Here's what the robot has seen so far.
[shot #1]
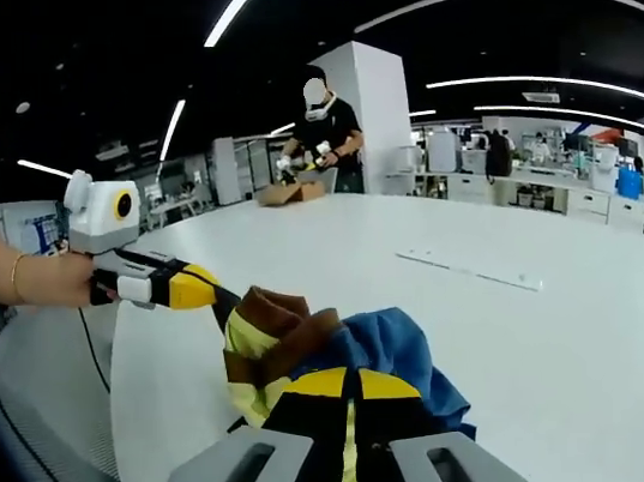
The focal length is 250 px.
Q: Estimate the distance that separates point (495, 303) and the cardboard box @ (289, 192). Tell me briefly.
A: Around 1.16 meters, point to point.
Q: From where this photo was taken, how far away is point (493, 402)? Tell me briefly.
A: Around 0.15 meters.
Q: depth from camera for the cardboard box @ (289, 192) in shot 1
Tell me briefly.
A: Its depth is about 1.32 meters.
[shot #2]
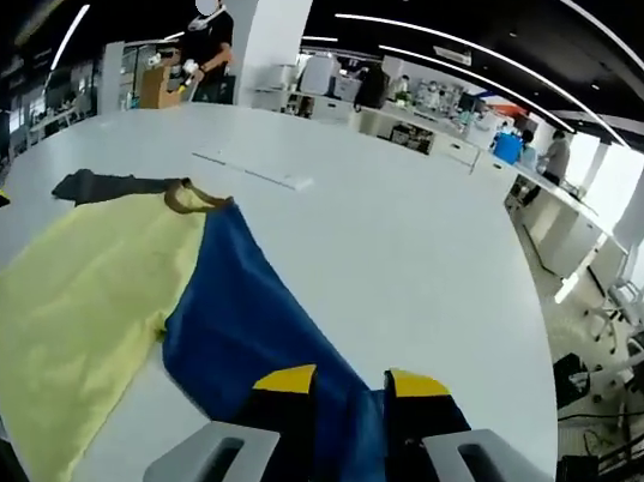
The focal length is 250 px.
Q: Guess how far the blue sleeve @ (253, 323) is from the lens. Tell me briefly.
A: 0.20 meters, roughly.
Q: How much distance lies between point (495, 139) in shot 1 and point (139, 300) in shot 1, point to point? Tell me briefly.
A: The distance is about 2.38 meters.
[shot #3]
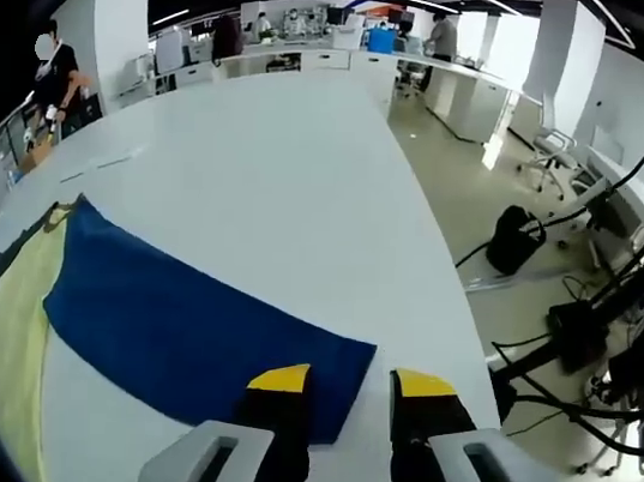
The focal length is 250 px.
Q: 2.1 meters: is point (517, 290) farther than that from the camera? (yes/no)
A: No.
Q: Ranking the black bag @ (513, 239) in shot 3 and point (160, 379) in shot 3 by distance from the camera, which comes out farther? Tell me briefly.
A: The more distant is the black bag @ (513, 239) in shot 3.
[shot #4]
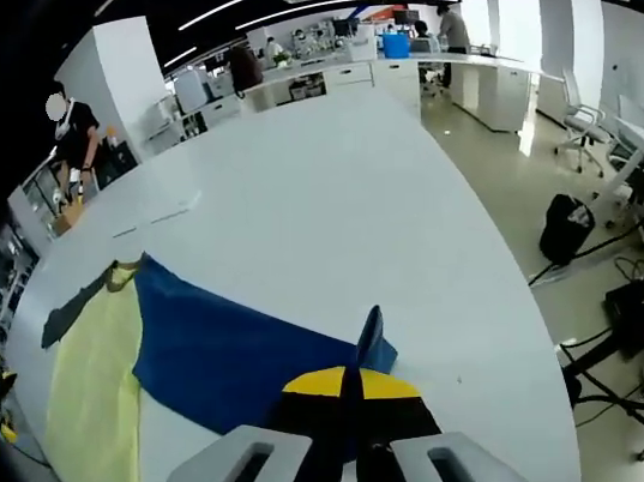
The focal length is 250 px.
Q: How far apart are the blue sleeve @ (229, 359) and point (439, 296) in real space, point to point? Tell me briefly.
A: Close to 0.19 meters.
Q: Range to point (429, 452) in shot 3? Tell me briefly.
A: I'd estimate 0.04 meters.
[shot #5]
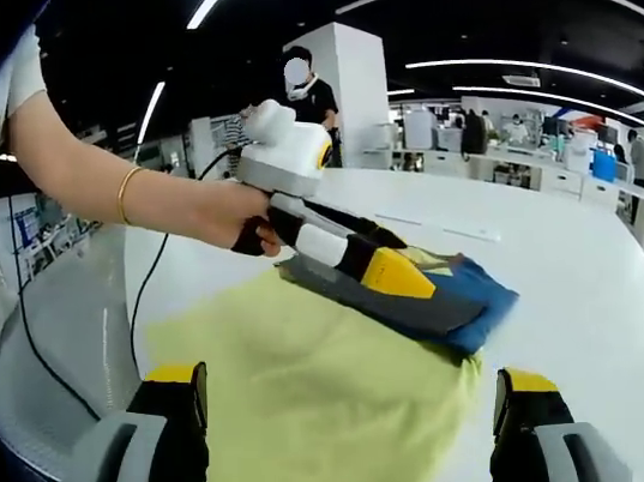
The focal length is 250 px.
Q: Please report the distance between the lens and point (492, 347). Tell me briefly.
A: Approximately 0.20 meters.
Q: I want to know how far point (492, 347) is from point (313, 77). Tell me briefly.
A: It comes to 1.83 meters.
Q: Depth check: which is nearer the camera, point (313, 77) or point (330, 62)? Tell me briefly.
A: Point (313, 77) is closer.
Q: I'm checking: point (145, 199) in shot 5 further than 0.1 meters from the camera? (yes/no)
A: Yes.
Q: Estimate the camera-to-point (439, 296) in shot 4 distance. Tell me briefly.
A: Approximately 0.20 meters.
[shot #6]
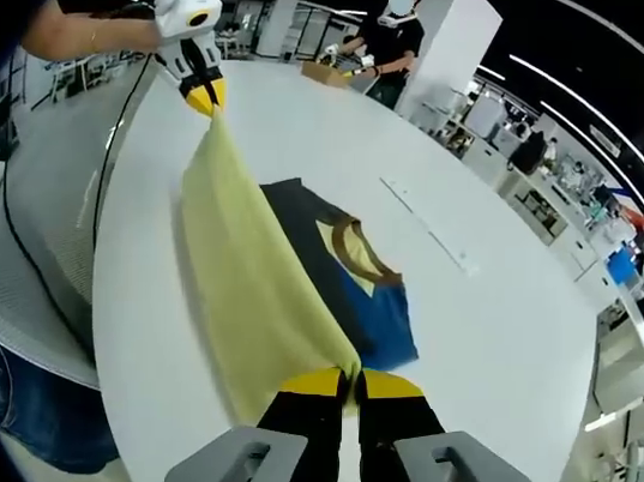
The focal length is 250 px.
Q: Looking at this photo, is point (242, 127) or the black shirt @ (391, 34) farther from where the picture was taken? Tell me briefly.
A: the black shirt @ (391, 34)
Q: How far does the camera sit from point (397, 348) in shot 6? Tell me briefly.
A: Maybe 0.27 meters.
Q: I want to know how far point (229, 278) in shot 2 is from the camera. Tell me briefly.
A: Its depth is about 0.24 meters.
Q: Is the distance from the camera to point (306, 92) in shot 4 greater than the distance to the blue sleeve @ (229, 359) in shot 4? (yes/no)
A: Yes.
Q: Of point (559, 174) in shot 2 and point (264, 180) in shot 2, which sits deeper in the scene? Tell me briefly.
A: Point (559, 174) in shot 2, by depth.
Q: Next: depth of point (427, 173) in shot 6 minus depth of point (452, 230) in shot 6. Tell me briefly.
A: by 0.19 meters
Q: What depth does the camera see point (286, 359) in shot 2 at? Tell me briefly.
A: I'd say 0.18 meters.
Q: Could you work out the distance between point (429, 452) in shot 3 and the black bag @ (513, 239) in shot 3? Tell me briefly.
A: About 1.28 meters.
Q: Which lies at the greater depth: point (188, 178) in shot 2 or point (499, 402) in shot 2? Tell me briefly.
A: Point (188, 178) in shot 2 is farther.
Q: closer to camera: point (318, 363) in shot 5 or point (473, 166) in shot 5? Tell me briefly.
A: Point (318, 363) in shot 5 is closer.
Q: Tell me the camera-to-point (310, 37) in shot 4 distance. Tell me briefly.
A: Around 4.23 meters.
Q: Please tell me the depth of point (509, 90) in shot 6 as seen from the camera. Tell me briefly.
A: Roughly 3.91 meters.
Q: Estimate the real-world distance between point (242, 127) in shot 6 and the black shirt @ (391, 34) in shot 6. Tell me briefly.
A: It comes to 1.30 meters.
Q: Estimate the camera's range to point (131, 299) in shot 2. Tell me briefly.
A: That's 0.19 meters.
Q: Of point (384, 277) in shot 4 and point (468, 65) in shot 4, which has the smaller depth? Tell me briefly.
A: I'd say point (384, 277) in shot 4.
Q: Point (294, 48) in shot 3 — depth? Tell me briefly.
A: The depth is 1.85 meters.
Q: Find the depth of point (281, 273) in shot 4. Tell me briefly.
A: Approximately 0.27 meters.
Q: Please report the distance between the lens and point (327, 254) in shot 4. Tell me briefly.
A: 0.27 meters from the camera.
